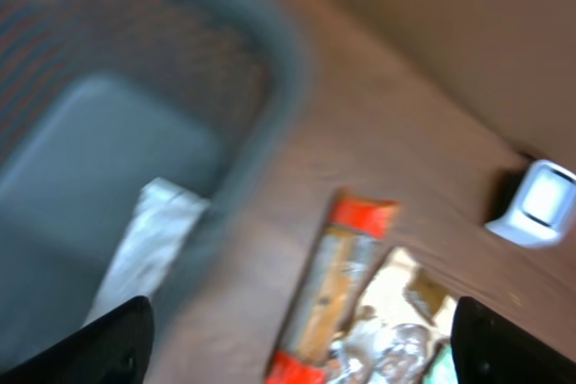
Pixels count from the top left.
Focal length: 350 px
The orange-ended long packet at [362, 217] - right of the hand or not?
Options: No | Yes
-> Yes
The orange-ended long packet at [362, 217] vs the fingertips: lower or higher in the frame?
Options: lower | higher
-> higher
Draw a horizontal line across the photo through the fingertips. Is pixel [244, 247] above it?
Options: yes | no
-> yes
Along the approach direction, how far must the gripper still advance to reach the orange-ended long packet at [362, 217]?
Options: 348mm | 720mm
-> 348mm
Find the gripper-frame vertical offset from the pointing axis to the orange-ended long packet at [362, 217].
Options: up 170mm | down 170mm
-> down 170mm
